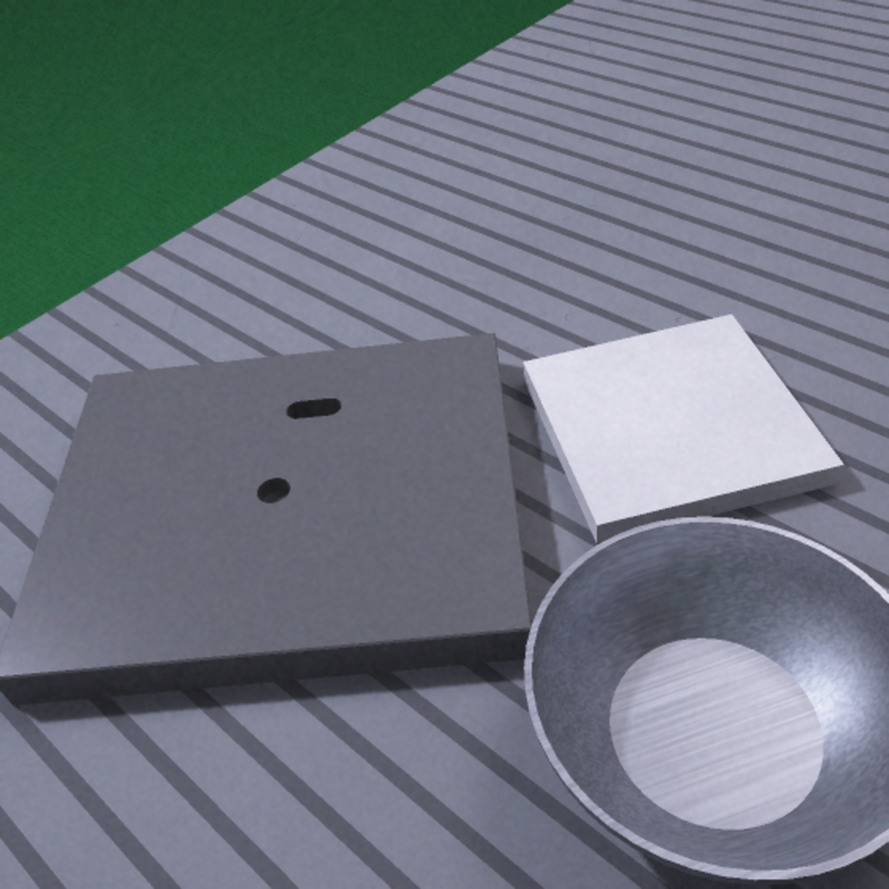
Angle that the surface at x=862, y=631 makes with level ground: 59 degrees
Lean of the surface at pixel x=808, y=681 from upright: 54 degrees
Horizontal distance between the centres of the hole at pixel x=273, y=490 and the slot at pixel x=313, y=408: 3.4 cm
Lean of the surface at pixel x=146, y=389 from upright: 90 degrees
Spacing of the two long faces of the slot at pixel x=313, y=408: 0.8 cm
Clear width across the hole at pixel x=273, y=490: 1.0 cm
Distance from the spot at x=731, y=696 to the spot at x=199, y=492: 15.4 cm
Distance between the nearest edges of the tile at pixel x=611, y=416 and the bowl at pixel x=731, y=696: 2.4 cm
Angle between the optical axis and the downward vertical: 45 degrees
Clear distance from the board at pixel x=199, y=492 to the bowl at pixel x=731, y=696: 0.8 cm
